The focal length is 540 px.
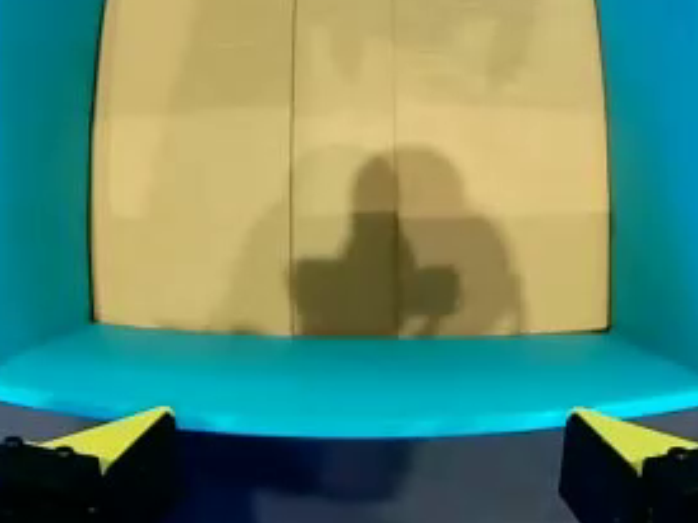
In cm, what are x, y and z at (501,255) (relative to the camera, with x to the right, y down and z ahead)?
(9.8, -0.3, 33.6)

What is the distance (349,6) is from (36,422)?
15.48 inches

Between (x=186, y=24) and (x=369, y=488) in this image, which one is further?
(x=369, y=488)

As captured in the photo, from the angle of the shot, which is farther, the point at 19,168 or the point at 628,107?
the point at 628,107

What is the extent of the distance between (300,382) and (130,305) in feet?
0.52

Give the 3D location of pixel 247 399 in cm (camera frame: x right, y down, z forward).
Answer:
(-4.5, 6.2, 23.1)

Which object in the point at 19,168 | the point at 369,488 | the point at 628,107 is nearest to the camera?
the point at 19,168

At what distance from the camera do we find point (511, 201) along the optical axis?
0.33 meters

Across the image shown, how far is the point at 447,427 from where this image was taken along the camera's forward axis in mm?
209

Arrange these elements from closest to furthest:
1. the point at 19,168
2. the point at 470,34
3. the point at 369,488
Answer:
the point at 19,168, the point at 470,34, the point at 369,488

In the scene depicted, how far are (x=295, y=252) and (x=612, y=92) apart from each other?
0.24 metres

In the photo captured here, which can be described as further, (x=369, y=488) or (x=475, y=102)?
(x=369, y=488)

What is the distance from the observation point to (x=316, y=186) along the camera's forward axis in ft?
1.11

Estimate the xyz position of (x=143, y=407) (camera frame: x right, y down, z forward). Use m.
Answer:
(-0.090, 0.065, 0.217)

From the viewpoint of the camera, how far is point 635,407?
20.4 centimetres

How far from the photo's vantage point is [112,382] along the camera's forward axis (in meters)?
0.24

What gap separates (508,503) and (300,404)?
22.1 centimetres

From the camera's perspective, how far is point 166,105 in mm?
336

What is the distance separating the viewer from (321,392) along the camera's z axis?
242 mm

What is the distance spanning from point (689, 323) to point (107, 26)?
41.3 cm

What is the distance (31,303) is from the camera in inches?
10.84

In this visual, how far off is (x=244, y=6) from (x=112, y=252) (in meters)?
0.19

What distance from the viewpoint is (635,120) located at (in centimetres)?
28.6
